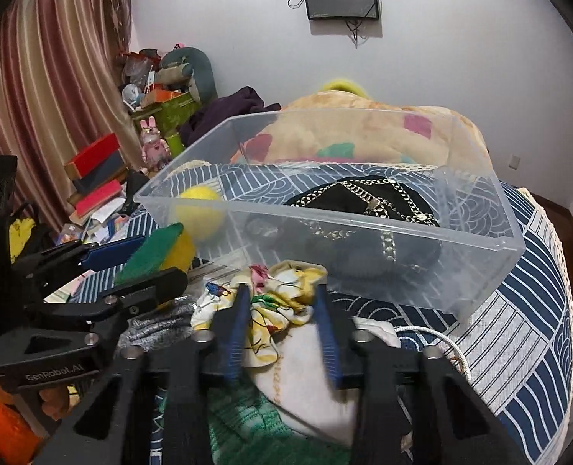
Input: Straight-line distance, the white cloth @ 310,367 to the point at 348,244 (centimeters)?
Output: ~6 centimeters
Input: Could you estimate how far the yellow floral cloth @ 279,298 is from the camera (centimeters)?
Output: ~11 centimeters
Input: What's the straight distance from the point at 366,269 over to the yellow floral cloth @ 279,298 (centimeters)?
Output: ~5 centimeters
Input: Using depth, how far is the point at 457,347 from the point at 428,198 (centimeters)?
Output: ~14 centimeters
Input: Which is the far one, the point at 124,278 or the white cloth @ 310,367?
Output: the point at 124,278
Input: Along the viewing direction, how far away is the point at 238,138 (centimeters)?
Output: ~28 centimeters
